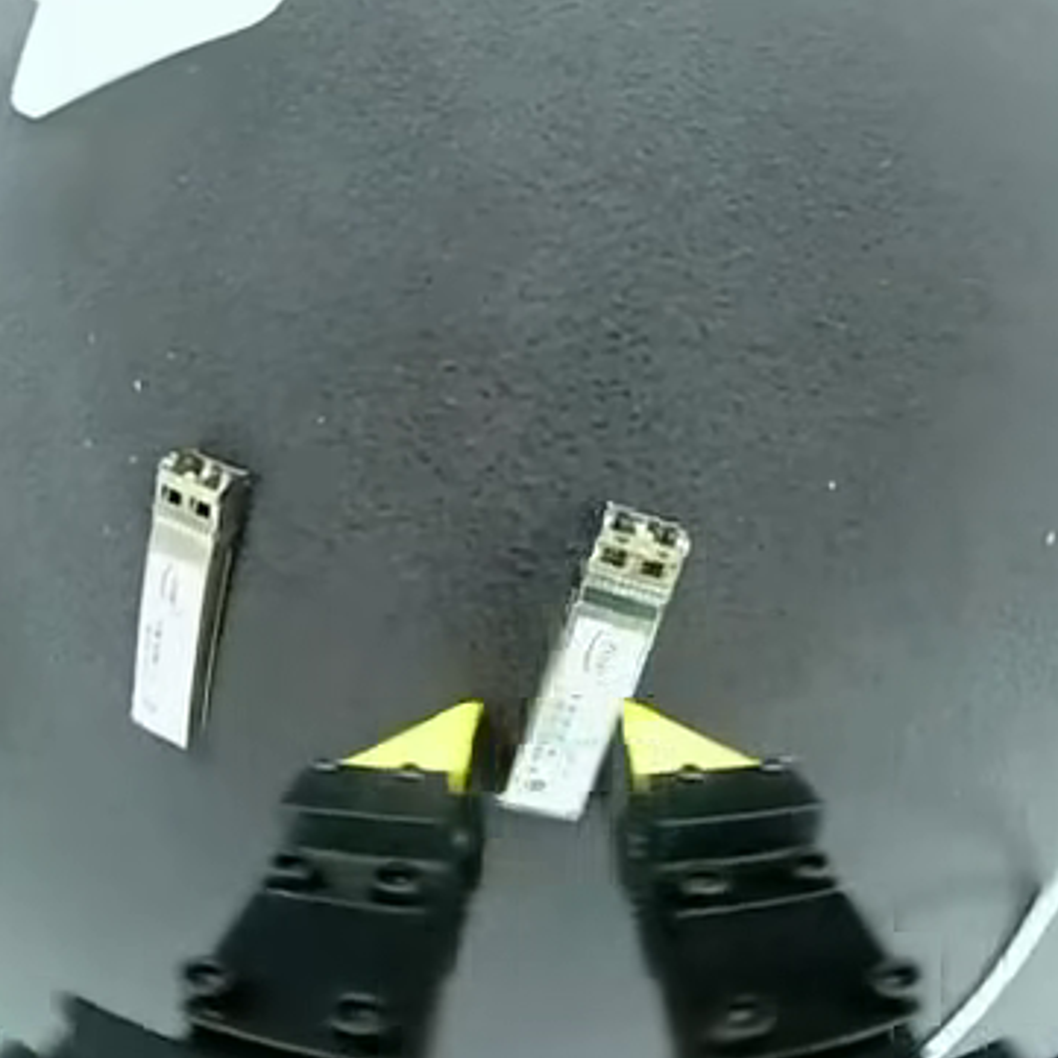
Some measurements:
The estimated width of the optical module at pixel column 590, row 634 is 15 mm.
